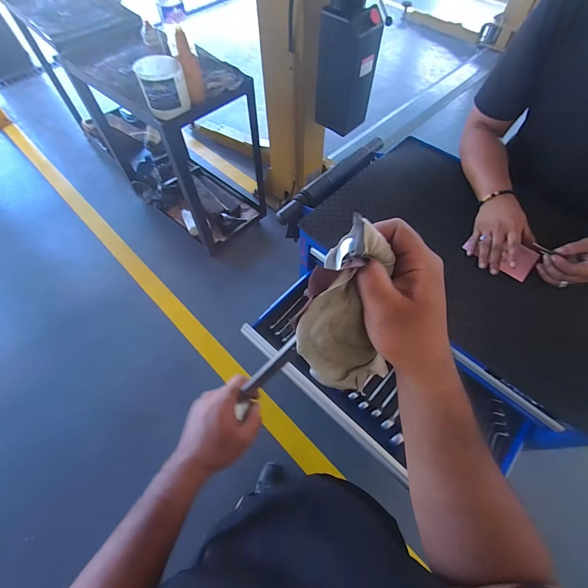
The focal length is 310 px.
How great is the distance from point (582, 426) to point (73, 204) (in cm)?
290.0

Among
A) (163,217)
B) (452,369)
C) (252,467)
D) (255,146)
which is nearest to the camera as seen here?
(452,369)

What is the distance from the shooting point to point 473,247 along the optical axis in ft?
2.191

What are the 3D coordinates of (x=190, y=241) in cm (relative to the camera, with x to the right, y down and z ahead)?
(-64.4, -32.8, 191.3)

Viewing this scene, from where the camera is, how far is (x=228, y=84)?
1359 millimetres

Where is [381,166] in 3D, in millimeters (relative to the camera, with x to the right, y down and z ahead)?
(229, -331, 800)

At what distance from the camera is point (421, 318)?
22.2cm

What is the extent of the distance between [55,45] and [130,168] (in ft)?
2.319

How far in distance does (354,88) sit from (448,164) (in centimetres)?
78.6

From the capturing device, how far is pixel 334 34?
47.65 inches

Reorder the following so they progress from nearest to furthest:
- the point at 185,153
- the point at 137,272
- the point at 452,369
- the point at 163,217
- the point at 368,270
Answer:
the point at 368,270, the point at 452,369, the point at 137,272, the point at 163,217, the point at 185,153

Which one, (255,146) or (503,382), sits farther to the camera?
(255,146)

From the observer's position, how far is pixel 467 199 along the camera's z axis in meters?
0.736

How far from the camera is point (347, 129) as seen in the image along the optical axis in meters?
1.448

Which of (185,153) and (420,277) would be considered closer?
(420,277)

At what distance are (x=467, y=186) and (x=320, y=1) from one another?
992 millimetres

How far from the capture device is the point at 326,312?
0.237 meters

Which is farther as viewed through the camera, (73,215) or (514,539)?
(73,215)

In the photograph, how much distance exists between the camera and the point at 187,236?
1.917 meters

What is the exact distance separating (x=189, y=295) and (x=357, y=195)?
1467 millimetres

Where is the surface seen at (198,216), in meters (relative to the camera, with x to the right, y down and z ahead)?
(-0.506, -0.411, 1.630)

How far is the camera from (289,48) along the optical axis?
1357 mm

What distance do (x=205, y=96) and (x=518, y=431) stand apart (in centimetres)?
157.1
